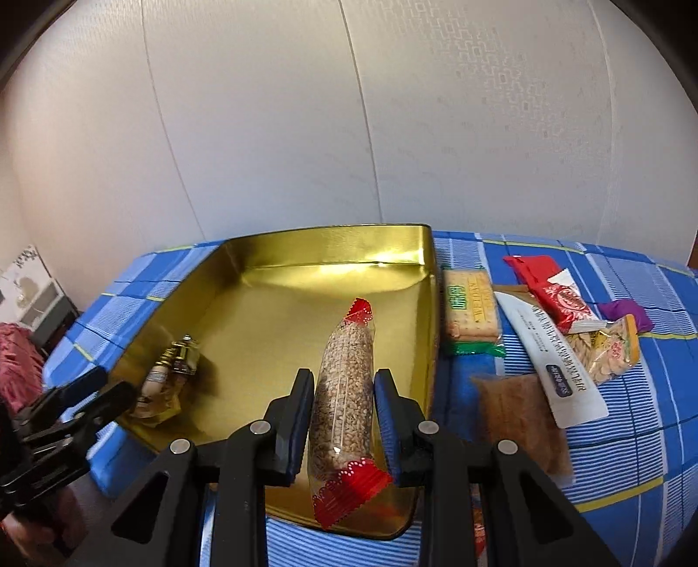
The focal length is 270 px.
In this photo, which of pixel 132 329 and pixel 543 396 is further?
pixel 132 329

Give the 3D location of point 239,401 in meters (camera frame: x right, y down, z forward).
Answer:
(-0.088, 0.083, 0.205)

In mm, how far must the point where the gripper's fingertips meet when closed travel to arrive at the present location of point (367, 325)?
37

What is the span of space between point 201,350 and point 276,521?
0.643 feet

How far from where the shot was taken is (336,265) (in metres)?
0.332

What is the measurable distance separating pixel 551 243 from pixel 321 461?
1.290 ft

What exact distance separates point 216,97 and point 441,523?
543mm

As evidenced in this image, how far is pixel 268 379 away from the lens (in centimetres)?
21.9

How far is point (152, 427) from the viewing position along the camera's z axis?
18.1cm

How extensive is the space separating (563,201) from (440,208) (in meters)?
0.212

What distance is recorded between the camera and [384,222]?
0.415 metres

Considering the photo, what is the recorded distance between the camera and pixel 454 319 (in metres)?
0.208

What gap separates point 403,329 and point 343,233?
13.7 centimetres

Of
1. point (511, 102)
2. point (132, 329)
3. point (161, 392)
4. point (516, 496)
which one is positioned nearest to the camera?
point (516, 496)

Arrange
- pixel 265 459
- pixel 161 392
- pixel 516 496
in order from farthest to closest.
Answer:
pixel 161 392
pixel 265 459
pixel 516 496

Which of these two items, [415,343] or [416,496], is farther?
[415,343]

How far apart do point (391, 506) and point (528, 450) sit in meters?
0.087

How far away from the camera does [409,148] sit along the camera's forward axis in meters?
0.326

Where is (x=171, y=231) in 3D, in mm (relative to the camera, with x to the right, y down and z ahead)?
(-423, -177, 547)

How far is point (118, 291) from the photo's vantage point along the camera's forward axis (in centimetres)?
46.4

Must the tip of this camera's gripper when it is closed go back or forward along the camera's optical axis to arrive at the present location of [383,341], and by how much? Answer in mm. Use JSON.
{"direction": "forward", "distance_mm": 98}

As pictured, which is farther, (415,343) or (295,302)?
(295,302)

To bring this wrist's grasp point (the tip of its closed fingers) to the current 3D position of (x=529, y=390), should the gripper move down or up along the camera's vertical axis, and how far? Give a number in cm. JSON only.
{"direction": "down", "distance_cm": 1.9}

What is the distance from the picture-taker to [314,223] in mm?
451

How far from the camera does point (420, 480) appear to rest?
0.215ft

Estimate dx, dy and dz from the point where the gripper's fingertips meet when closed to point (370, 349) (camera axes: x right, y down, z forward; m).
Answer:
(0.013, -0.012, 0.013)

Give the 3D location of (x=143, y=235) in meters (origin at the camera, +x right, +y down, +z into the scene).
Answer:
(-0.557, -0.191, 0.580)
